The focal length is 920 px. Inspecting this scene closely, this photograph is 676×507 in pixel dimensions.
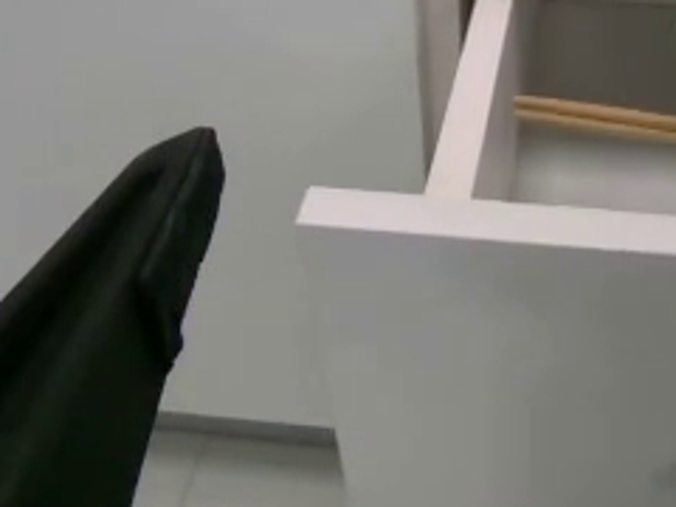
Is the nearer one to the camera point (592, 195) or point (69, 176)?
point (592, 195)

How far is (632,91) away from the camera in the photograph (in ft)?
1.88

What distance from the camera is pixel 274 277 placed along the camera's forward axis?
0.60 metres

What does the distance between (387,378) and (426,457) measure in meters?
0.04

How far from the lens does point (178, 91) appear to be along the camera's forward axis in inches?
20.46

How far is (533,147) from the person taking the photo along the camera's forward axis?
0.54 metres

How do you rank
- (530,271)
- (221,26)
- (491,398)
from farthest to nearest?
(221,26)
(491,398)
(530,271)

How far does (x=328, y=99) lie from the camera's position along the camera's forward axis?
0.50 metres

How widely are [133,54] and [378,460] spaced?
270mm

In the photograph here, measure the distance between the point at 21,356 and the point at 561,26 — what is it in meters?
0.58

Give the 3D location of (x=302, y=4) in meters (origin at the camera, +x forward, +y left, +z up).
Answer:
(0.464, 0.016, 0.124)

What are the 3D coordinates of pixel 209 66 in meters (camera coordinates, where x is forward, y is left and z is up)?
(0.503, 0.065, 0.099)

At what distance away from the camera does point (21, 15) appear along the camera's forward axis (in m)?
0.51

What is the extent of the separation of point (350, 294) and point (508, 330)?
0.05m

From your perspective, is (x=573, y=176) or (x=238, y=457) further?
(x=238, y=457)

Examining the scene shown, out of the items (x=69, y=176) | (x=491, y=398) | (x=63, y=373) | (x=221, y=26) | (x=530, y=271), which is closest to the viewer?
(x=63, y=373)

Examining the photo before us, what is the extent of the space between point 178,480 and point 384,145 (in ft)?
1.29

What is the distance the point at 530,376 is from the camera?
305mm

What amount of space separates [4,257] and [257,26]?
268 millimetres

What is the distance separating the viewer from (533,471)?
1.119 feet

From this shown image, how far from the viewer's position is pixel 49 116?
0.56 m

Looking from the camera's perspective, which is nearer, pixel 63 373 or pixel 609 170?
pixel 63 373

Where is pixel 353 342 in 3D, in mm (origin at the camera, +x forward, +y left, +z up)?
(313, -6, -30)
